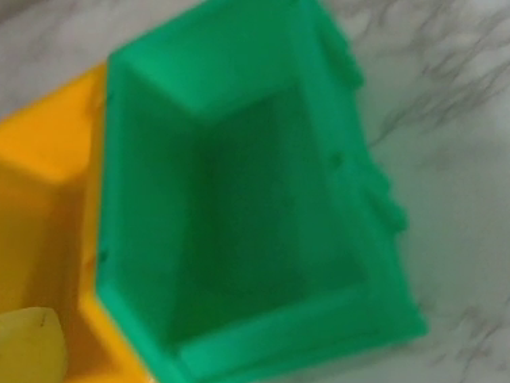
Q: Would the yellow-orange bin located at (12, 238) remain out ahead of the end effector after it moves 50 centimeters forward?
A. Yes
B. No
A: B
